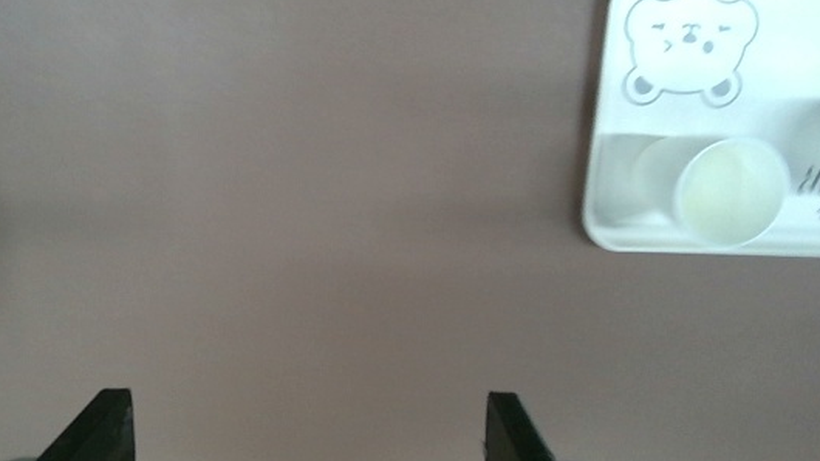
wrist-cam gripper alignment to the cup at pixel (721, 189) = right: 0.268 m and up: 0.046 m
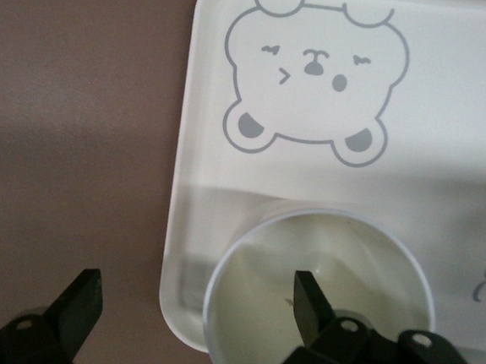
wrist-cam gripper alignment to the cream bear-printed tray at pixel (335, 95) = right: 0.077 m and up: 0.099 m
